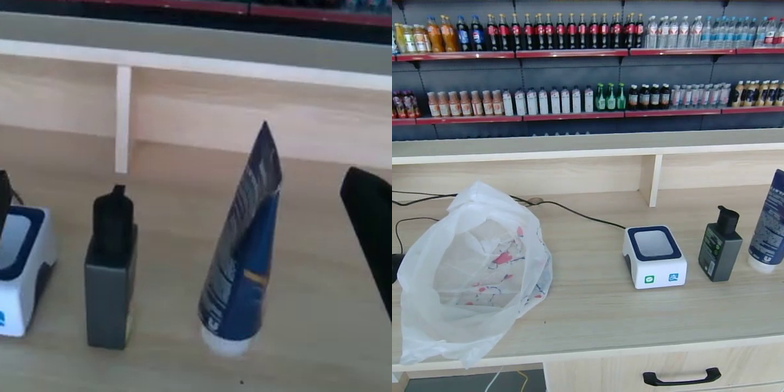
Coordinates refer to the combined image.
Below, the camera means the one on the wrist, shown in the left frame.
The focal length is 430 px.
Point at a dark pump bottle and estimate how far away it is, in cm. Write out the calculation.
Position in the image: (110, 286)
Edges: (84, 265), (133, 268)
Size in the image = √((133 - 84)² + (268 - 265)²) = 49 px
Real size ≈ 3.6 cm
Distance from the camera = focal length × real size / size in the image = 430 × 3.6 / 49 = 31.6 cm
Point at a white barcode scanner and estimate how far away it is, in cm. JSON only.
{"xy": [13, 273], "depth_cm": 35.9}
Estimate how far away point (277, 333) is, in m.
0.351
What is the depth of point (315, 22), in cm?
180.1
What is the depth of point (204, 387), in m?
0.317
